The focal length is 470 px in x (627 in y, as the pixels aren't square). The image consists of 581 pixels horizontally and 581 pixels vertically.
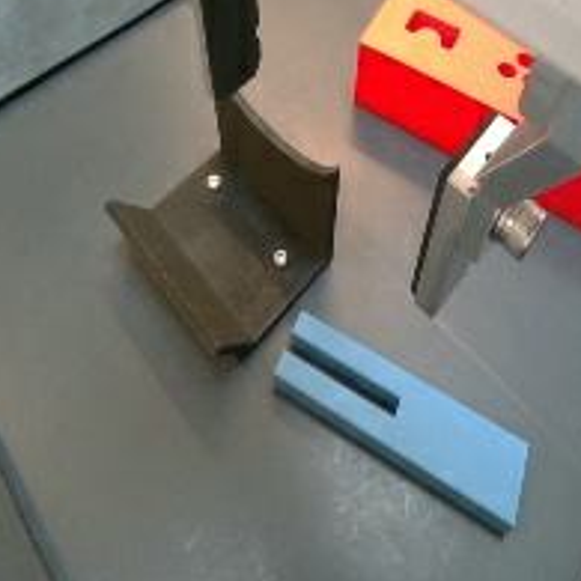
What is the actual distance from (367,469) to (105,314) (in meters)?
0.19

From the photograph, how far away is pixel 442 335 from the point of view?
31.7cm

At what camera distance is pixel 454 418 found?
0.28 metres

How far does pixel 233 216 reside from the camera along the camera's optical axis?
0.35 m

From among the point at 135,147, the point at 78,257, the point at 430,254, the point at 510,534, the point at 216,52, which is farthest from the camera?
the point at 135,147

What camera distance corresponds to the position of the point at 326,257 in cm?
33.3

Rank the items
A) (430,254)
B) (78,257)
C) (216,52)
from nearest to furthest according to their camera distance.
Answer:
(430,254) < (216,52) < (78,257)

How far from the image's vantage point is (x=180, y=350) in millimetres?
315

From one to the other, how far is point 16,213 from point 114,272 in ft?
0.31

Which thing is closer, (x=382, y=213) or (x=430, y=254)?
(x=430, y=254)

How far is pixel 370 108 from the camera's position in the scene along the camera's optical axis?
1.325 feet

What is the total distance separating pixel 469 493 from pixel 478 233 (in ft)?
0.61

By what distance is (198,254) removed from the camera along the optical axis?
1.103ft

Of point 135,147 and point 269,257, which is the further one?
point 135,147

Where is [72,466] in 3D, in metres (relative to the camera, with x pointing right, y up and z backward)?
(-0.130, -0.079, -0.285)

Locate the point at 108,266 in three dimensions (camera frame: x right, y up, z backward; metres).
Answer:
(-0.133, 0.013, -0.342)

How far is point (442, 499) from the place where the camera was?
0.902ft

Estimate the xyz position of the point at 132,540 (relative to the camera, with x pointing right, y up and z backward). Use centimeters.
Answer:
(-8.9, -10.5, -26.8)

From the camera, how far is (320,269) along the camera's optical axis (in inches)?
13.15

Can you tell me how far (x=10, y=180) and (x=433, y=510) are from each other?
0.36m

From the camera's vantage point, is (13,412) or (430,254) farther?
(13,412)

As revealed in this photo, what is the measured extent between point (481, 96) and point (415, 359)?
15.8 cm

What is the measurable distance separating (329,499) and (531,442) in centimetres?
12.9
